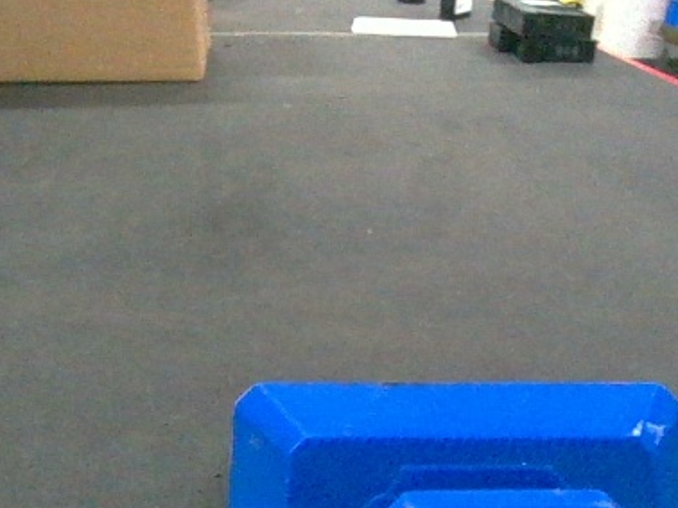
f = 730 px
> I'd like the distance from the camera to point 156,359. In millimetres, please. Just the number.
485
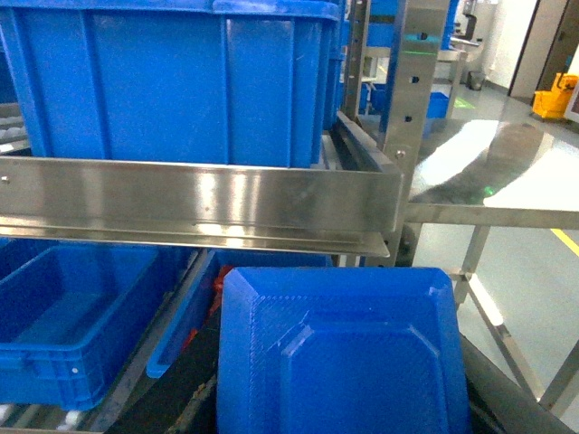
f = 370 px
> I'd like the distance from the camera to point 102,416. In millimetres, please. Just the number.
709
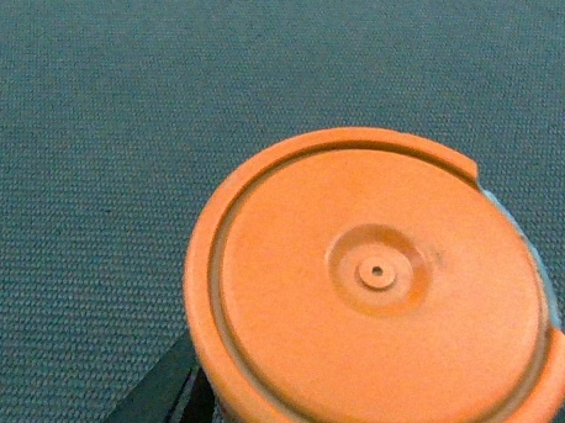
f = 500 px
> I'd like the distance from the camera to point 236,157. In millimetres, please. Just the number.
175
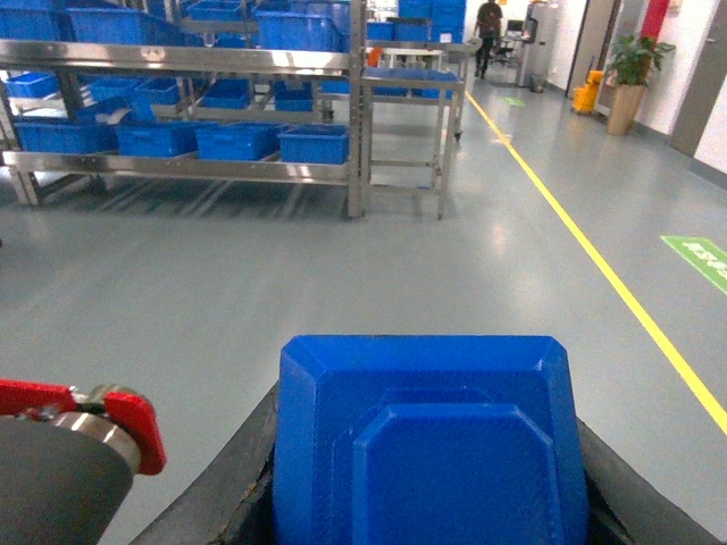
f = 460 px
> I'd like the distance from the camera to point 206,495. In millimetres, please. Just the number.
64
